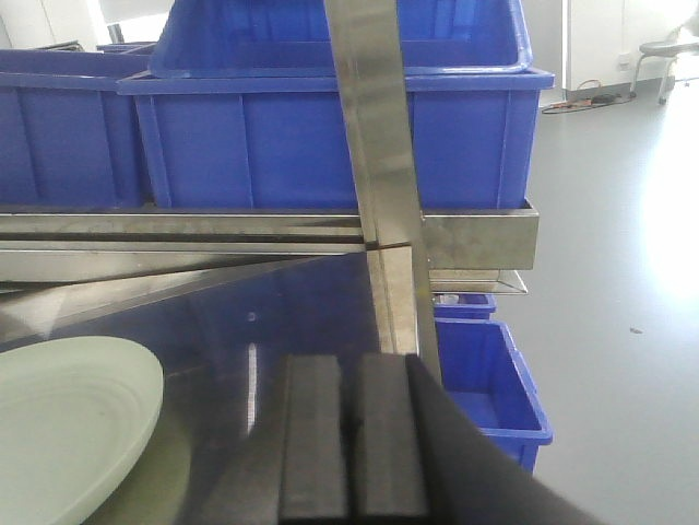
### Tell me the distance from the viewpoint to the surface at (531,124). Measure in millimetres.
about 605 mm

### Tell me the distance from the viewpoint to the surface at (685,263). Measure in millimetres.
about 2257 mm

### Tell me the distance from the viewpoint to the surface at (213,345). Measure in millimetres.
about 441 mm

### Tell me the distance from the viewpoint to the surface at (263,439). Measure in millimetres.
about 89 mm

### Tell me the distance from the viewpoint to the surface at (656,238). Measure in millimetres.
about 2508 mm

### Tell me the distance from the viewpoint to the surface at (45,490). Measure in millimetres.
about 309 mm

